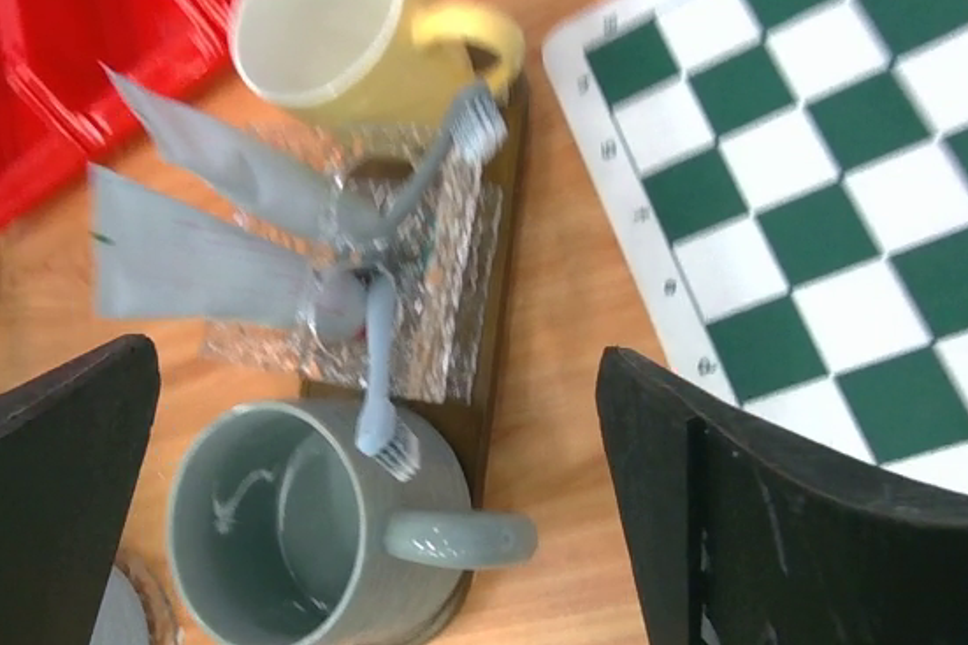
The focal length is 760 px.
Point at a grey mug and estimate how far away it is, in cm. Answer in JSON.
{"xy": [320, 550], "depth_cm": 34.6}
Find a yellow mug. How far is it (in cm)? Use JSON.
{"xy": [387, 53], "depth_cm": 27.7}
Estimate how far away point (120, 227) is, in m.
0.24
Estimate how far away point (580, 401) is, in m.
0.34
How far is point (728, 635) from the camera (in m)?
0.09
